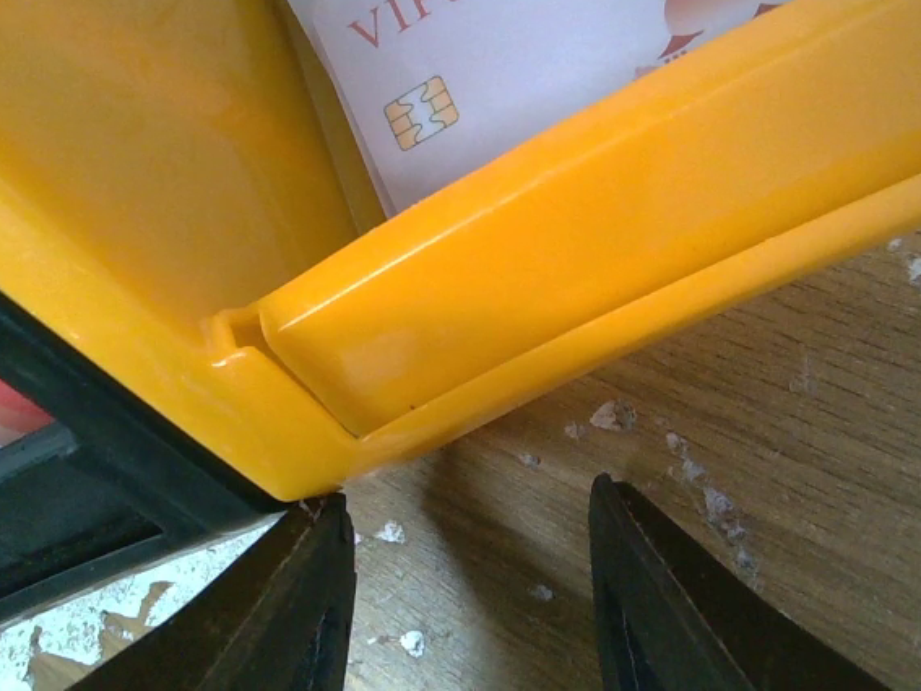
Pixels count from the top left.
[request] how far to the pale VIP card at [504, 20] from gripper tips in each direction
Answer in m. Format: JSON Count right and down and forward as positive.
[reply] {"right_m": 0.005, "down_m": -0.068, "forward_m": 0.039}
